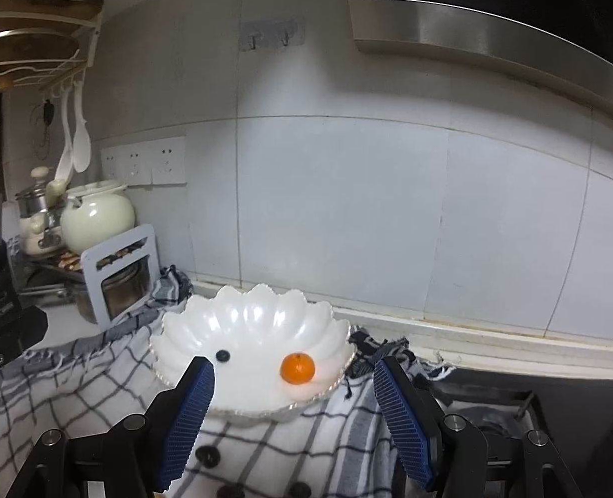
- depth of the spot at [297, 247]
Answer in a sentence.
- The depth of the spot at [297, 247] is 515 millimeters.
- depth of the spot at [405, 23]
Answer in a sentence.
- The depth of the spot at [405, 23] is 271 millimeters.
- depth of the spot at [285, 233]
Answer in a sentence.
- The depth of the spot at [285, 233] is 512 millimeters.
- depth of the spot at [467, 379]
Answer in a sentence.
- The depth of the spot at [467, 379] is 392 millimeters.
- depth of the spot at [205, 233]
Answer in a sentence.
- The depth of the spot at [205, 233] is 557 millimeters.
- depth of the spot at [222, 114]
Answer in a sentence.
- The depth of the spot at [222, 114] is 473 millimeters.
